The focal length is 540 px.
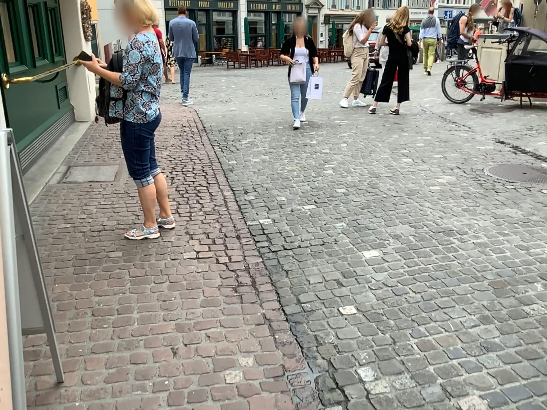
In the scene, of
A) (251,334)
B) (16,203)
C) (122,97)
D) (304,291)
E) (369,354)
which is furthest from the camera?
(122,97)

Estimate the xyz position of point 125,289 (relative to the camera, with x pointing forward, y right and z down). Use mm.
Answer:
(3106, -858, 488)

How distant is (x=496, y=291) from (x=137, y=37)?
8.64 feet

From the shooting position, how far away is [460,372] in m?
2.32

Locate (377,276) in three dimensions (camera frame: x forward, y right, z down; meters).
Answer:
(3.21, 0.62, 0.43)

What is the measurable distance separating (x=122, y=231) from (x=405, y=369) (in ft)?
7.93

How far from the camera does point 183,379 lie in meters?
2.32

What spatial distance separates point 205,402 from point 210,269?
129cm

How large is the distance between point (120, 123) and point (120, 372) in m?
1.92

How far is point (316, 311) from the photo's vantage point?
2.89 meters

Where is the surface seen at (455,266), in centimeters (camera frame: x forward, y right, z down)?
(326, 110, 37)

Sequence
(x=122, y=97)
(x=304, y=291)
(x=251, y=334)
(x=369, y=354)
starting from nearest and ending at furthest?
(x=369, y=354) < (x=251, y=334) < (x=304, y=291) < (x=122, y=97)

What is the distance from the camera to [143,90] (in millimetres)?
3514

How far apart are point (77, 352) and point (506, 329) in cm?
203

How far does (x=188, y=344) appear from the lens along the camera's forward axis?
258 cm

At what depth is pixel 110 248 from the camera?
12.1ft

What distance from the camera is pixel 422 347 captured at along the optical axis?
2511 mm

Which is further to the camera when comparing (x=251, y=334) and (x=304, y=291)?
(x=304, y=291)

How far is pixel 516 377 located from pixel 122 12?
9.90 ft

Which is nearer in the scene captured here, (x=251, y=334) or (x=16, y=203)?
(x=16, y=203)

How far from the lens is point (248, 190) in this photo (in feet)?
16.0

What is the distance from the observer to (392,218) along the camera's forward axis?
13.4 ft
